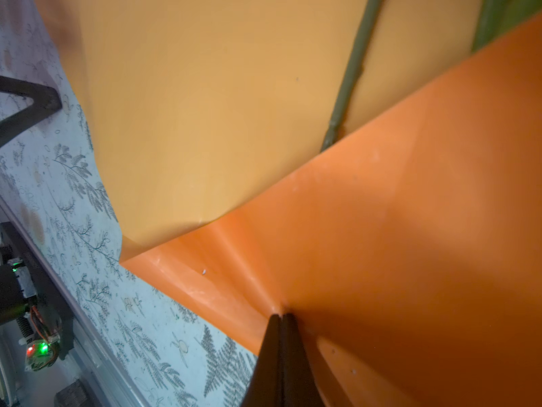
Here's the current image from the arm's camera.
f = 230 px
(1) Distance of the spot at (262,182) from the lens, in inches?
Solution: 3.4 inches.
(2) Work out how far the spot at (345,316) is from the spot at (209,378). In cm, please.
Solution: About 10.3 centimeters.
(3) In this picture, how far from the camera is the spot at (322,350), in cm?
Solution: Roughly 9.1 centimeters.
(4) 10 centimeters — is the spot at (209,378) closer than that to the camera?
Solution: No.
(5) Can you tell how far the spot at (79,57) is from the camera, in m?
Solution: It's about 0.154 meters away.
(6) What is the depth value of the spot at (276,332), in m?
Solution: The spot at (276,332) sits about 0.082 meters away.
